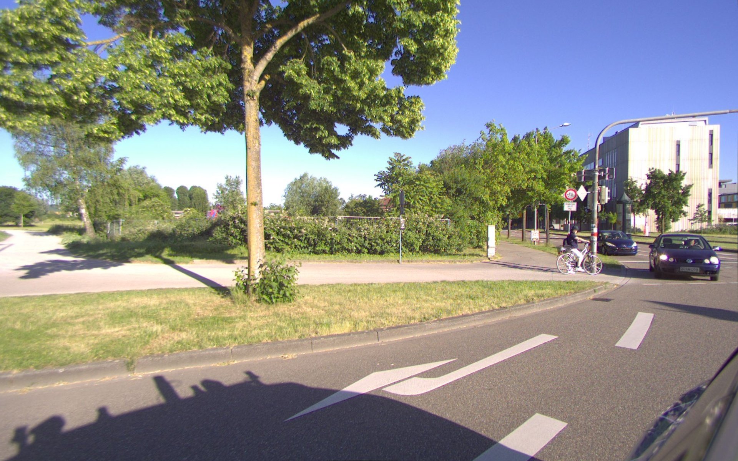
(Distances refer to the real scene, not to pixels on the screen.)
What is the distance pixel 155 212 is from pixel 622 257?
43817 mm

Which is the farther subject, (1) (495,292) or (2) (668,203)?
(2) (668,203)

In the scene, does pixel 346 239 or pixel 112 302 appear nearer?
pixel 112 302

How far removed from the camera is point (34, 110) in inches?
202

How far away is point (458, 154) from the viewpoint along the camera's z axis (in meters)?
27.5

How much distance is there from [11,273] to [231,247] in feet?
29.0

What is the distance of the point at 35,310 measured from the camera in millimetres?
6370

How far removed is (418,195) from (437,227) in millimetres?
2715

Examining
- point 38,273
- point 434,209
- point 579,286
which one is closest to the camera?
point 579,286

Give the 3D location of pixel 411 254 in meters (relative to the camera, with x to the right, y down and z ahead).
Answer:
(2.22, 1.28, 17.69)

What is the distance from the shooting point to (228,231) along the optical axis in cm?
2050

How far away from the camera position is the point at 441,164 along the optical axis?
28860 millimetres

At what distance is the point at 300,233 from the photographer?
18654mm

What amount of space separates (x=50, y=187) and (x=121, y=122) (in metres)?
27.9

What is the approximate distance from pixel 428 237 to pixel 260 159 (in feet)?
46.9

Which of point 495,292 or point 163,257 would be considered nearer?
point 495,292

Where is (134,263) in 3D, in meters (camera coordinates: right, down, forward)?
(-7.53, 1.18, 12.50)

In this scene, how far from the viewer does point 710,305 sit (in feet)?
25.6

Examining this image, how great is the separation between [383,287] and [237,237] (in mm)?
12968

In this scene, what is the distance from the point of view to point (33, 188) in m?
28.0

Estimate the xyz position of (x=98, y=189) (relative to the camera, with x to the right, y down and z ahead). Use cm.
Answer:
(-2029, -273, 2914)

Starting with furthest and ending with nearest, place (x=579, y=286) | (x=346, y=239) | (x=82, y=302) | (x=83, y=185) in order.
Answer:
1. (x=83, y=185)
2. (x=346, y=239)
3. (x=579, y=286)
4. (x=82, y=302)

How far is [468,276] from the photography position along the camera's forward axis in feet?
37.9
